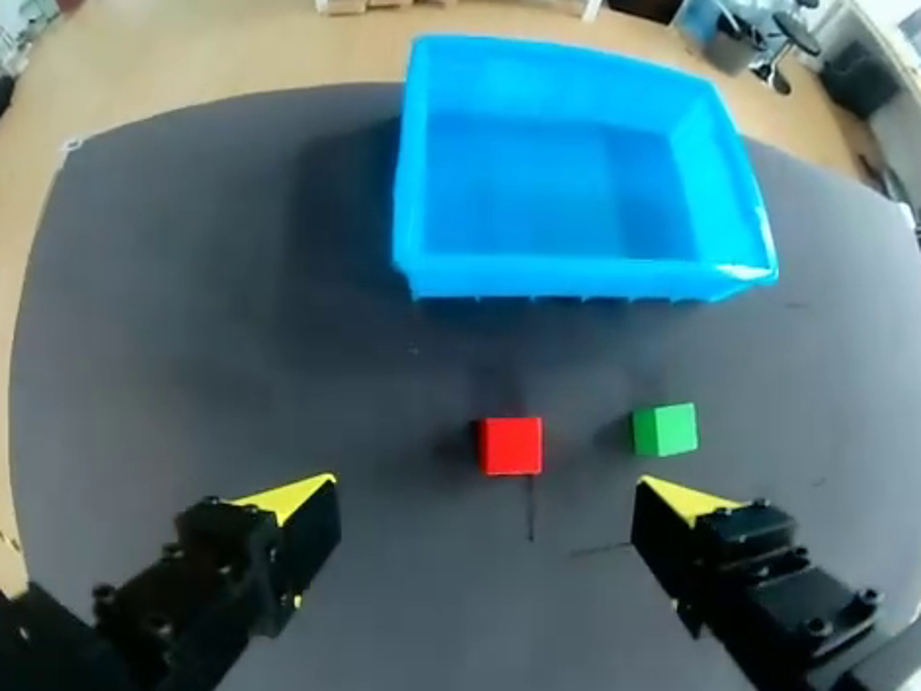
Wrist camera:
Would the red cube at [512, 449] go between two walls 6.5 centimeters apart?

yes

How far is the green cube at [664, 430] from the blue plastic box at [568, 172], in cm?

about 18.8 centimeters

